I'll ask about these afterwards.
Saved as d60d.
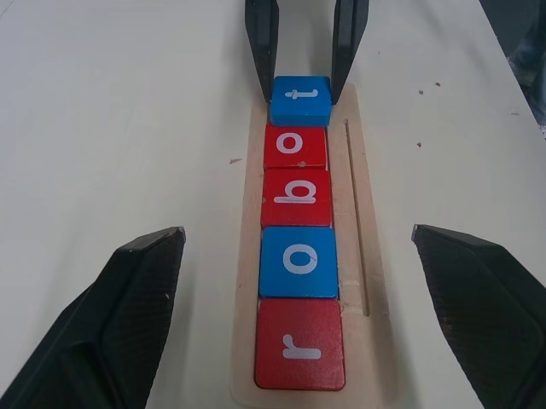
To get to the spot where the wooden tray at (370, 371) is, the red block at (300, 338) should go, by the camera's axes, 2.3 cm right, 1.0 cm down and 0.1 cm back.
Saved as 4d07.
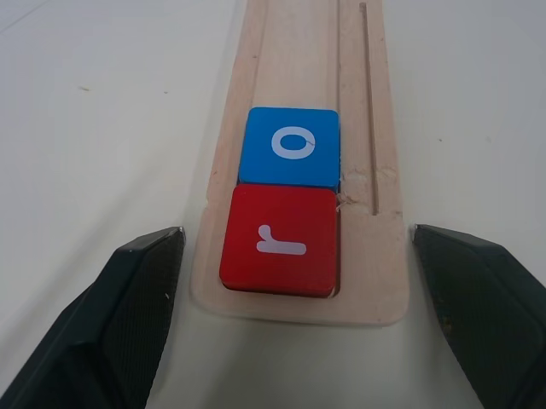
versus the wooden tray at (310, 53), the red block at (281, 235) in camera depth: closer
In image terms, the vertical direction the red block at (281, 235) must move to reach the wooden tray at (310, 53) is up.
